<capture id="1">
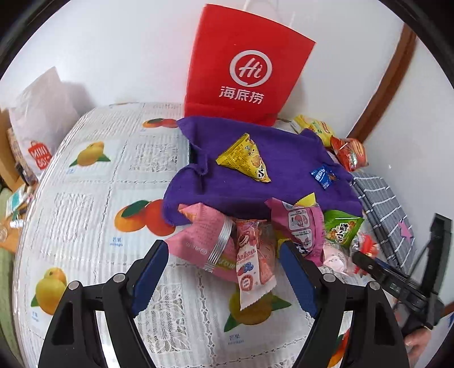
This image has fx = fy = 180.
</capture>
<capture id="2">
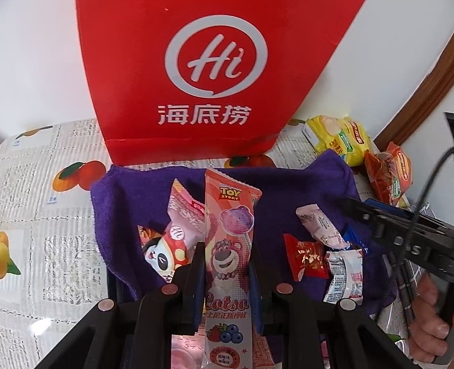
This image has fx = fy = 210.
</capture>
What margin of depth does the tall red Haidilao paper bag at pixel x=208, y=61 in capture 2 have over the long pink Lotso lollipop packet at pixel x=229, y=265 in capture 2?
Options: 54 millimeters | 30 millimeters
54 millimeters
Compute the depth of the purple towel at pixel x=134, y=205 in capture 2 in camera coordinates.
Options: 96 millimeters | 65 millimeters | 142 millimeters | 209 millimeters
209 millimeters
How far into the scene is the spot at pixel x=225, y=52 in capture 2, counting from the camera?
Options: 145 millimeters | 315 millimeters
145 millimeters
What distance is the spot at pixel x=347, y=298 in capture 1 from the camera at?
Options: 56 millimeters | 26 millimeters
56 millimeters
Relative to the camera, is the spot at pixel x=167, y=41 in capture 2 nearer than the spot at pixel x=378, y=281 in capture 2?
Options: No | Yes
Yes
